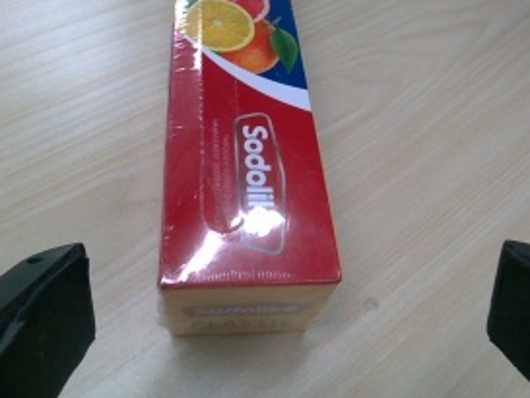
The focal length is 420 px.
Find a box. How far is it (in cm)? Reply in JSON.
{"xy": [249, 261], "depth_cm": 12.2}
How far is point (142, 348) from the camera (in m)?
0.157
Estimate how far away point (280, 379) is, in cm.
15.7
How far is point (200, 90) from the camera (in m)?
0.150
